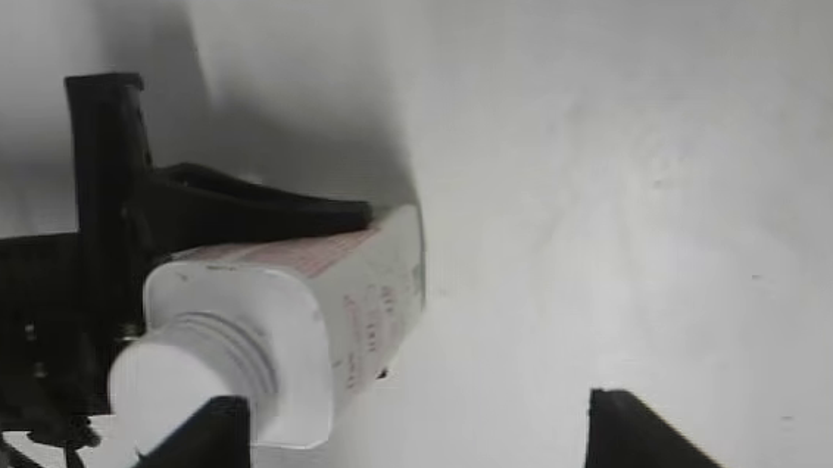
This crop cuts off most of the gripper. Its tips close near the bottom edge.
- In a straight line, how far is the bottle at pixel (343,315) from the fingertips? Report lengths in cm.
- approximately 9.5 cm
